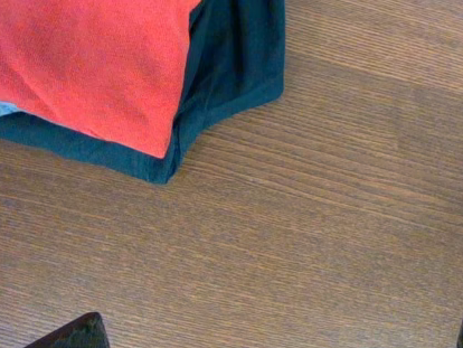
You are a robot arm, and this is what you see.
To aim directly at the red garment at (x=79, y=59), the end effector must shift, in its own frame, up.
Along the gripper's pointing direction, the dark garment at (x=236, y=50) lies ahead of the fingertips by 202 millimeters.
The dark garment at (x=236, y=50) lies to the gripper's left.
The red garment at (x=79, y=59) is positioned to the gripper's left.
